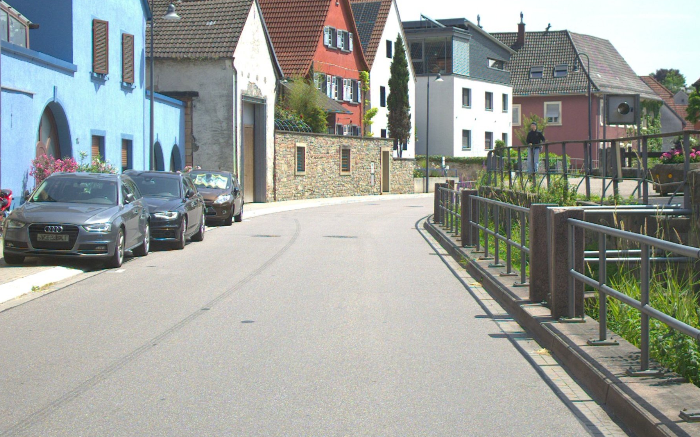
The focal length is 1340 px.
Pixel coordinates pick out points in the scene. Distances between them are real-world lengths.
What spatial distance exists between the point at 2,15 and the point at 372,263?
971cm

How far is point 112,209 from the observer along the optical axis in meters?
20.5

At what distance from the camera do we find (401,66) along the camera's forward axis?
72.2 metres

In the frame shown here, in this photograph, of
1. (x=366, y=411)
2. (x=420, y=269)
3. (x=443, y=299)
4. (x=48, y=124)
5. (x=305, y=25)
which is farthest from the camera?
(x=305, y=25)

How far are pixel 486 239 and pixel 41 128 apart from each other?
34.3 ft

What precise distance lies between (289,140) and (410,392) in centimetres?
4605

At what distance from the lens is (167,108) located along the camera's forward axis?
147ft

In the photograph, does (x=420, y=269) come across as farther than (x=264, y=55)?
No

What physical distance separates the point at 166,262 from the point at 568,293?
408 inches

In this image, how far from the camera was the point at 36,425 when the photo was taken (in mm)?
8409

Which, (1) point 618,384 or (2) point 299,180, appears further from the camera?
(2) point 299,180

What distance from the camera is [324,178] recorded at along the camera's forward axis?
60.2 metres

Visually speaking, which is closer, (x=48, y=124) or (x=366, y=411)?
(x=366, y=411)

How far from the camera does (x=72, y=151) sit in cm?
3369

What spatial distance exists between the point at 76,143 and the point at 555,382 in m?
24.7

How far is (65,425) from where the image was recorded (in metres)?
8.47

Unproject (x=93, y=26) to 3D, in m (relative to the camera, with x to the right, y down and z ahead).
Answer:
(-6.64, -4.95, 34.59)

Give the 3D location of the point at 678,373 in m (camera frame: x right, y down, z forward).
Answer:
(2.43, 1.13, 9.91)

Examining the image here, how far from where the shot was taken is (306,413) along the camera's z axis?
9.07 meters

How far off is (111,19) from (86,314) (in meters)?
23.1

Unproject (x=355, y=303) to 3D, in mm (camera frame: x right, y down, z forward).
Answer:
(70, 1029, 16360)

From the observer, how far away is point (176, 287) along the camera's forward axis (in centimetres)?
1791

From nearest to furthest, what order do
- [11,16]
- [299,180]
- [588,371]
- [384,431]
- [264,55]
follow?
[384,431] < [588,371] < [11,16] < [264,55] < [299,180]
